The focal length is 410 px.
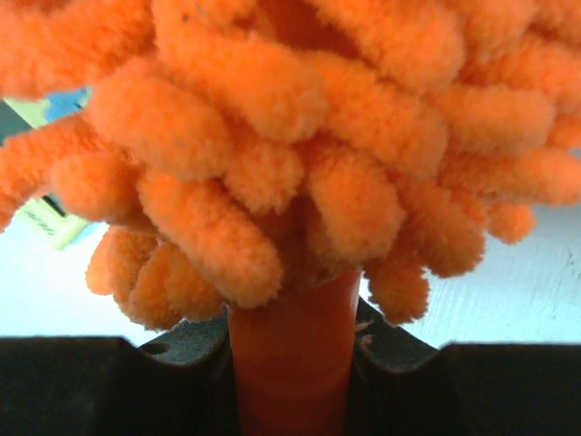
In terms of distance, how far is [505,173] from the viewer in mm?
64

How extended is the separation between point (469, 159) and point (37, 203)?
19.1 centimetres

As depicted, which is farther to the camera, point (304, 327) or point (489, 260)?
point (489, 260)

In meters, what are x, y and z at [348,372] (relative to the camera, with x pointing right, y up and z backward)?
(0.012, -0.032, -0.083)

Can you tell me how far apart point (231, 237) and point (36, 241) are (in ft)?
0.646

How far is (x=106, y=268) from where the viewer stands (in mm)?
71

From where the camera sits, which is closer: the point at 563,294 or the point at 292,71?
the point at 292,71

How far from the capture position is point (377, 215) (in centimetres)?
5.6

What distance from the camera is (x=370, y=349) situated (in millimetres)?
81

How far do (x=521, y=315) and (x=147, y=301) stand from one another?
0.206 m

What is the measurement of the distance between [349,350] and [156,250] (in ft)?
0.140

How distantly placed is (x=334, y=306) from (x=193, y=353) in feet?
0.090

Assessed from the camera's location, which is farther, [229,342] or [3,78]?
[229,342]

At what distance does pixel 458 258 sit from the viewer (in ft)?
0.211

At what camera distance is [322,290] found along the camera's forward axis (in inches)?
2.82

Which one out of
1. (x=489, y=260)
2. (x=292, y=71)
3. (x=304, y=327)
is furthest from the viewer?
(x=489, y=260)

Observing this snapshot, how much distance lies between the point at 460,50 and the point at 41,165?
59mm

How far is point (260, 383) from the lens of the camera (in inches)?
3.21

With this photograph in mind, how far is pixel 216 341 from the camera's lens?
0.084 metres

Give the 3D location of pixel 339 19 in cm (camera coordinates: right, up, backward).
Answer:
(0.6, 2.5, -5.2)

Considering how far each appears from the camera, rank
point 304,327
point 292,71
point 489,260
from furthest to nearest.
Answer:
1. point 489,260
2. point 304,327
3. point 292,71

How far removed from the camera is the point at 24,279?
218 mm

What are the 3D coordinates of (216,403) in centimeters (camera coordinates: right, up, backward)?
(-1.2, -3.0, -6.7)
